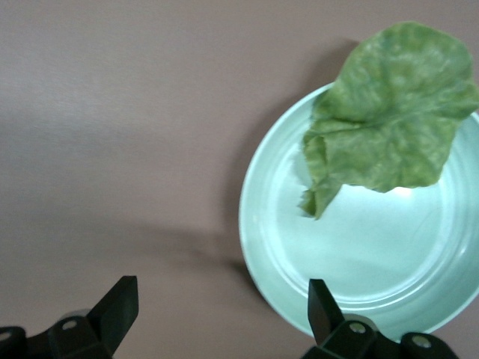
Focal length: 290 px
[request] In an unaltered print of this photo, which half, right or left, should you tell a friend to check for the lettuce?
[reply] Right
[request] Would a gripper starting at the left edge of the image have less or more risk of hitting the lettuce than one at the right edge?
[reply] Less
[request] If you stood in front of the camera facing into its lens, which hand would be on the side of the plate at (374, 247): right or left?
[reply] Left
